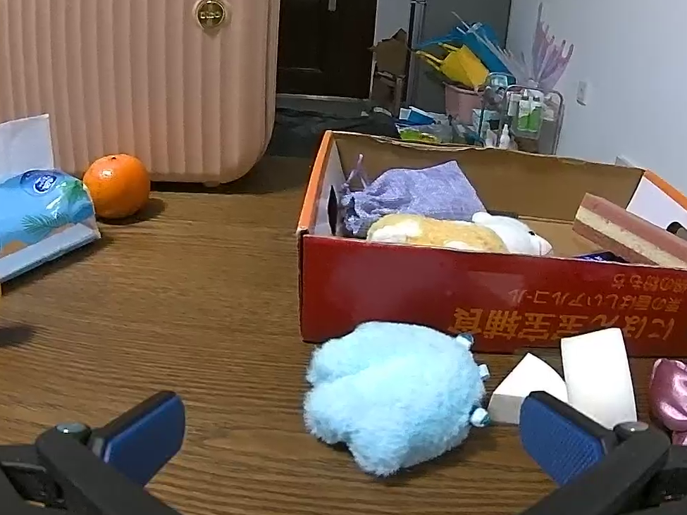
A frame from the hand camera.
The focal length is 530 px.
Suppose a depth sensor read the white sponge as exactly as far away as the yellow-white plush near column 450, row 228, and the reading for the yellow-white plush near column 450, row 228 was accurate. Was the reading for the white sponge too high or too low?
Too high.
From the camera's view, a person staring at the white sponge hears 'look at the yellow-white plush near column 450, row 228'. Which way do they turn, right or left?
Left.
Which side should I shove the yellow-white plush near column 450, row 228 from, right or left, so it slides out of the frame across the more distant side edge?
Right.
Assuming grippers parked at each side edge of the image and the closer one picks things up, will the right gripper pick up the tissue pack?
No.
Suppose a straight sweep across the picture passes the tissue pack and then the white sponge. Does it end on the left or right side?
Right.
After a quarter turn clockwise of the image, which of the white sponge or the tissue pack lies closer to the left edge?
The white sponge.
